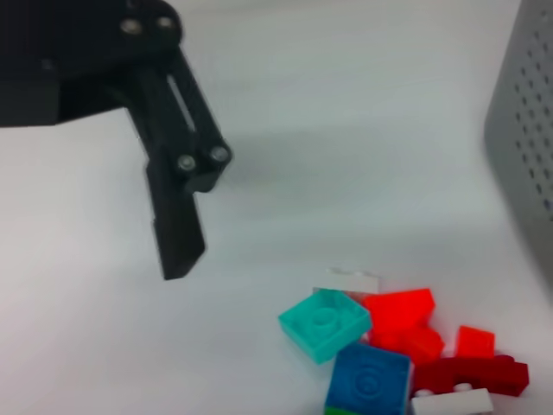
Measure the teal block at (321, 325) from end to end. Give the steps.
Real span ~ 3.4 cm
Edge pixels: (297, 343), (355, 301)
Apparent span = sqrt((355 - 297)**2 + (343 - 301)**2) = 72 px
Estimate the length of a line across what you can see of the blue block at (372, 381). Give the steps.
Real span ~ 3.1 cm
Edge pixels: (334, 372), (406, 389)
Apparent span = sqrt((406 - 334)**2 + (389 - 372)**2) = 74 px
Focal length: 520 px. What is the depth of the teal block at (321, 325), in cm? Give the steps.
Depth = focal length * real span / apparent span = 520 * 3.4 / 72 = 24.6 cm
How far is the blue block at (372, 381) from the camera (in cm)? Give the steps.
Depth = focal length * real span / apparent span = 520 * 3.1 / 74 = 21.8 cm
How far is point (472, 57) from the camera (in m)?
0.387
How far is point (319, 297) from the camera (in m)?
0.252
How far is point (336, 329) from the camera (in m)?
0.236
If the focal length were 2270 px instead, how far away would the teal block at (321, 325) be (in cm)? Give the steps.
Depth = focal length * real span / apparent span = 2270 * 3.4 / 72 = 107.2 cm
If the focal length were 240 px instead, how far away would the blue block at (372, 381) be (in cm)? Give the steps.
Depth = focal length * real span / apparent span = 240 * 3.1 / 74 = 10.1 cm
